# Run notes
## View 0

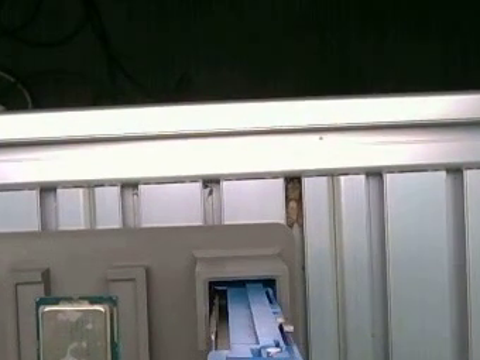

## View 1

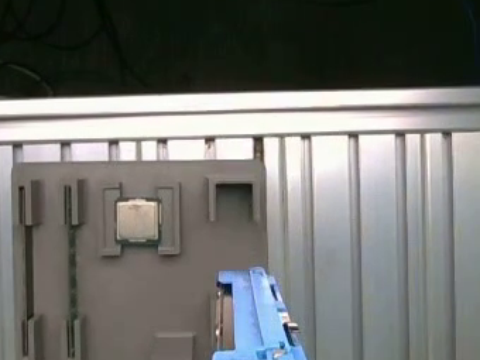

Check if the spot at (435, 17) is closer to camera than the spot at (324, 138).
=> no
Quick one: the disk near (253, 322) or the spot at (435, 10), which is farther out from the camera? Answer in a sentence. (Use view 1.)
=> The spot at (435, 10) is more distant.
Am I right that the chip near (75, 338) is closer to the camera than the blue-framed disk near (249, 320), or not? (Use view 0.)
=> no
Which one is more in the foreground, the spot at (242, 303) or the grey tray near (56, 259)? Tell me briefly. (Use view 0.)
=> Looks like the spot at (242, 303).
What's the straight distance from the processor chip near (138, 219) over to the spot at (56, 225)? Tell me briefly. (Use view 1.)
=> Close to 2.7 inches.
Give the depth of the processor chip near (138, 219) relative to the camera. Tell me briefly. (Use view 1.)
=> About 17.3 inches from the camera.
